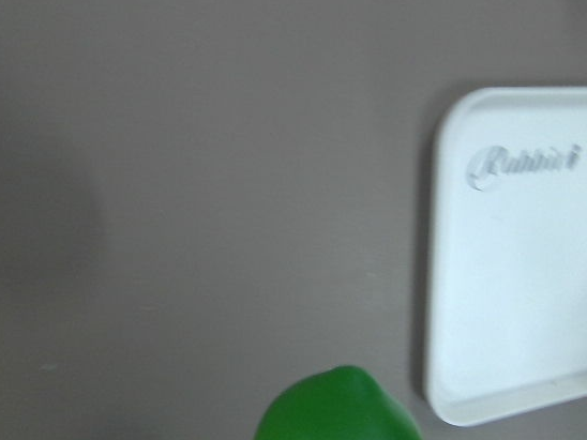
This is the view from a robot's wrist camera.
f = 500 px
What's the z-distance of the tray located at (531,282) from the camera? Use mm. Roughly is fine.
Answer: ~332 mm.
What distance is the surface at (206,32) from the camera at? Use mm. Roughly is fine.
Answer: ~229 mm.
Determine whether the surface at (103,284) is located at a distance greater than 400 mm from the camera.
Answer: No.
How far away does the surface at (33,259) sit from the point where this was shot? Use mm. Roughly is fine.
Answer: ~225 mm.
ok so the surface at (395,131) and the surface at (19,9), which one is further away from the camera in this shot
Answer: The surface at (395,131).
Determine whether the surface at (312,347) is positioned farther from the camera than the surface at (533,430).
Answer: No.
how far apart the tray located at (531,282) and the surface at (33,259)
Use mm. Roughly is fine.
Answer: ~297 mm.
